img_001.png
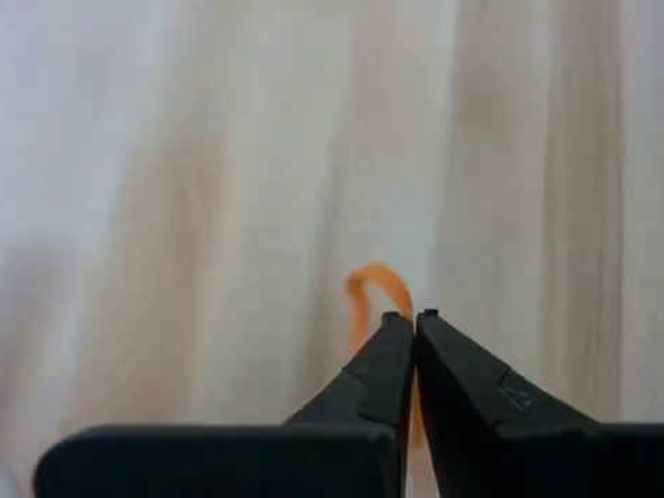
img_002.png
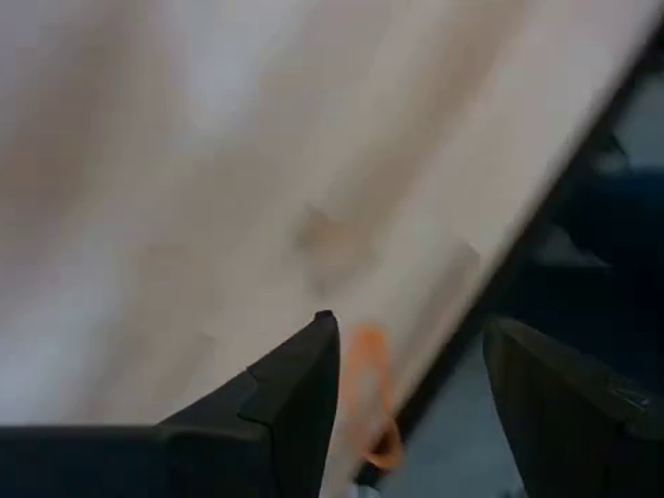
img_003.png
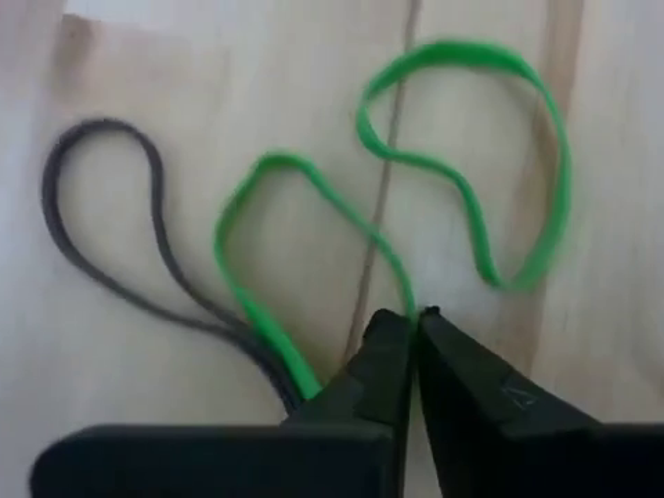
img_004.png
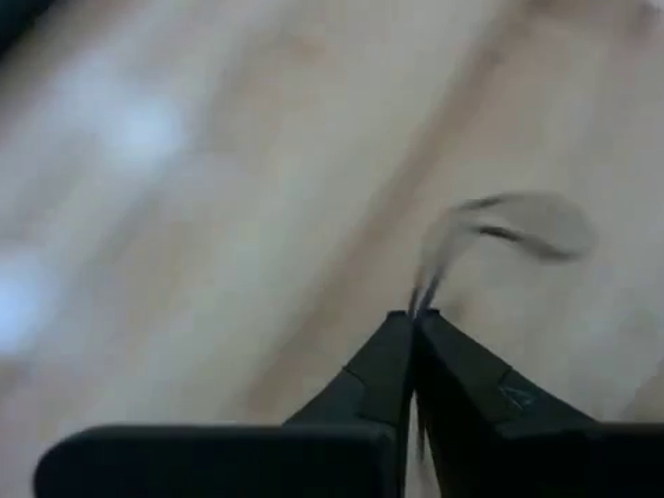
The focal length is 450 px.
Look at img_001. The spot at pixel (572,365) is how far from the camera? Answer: 166mm.
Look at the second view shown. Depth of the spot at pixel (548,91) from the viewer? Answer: 197mm.
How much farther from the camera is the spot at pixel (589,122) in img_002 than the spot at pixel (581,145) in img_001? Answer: 28mm.
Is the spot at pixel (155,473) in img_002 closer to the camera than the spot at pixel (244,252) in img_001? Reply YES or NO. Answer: YES.
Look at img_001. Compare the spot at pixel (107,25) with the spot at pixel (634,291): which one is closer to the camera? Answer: The spot at pixel (634,291).
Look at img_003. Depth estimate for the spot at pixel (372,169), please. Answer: 106mm.
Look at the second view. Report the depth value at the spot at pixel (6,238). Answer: 143mm.
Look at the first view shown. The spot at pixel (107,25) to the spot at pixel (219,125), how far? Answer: 73mm.
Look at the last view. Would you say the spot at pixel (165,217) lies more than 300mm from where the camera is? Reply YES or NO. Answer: NO.
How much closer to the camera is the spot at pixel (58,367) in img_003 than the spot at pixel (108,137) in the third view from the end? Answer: 40mm.
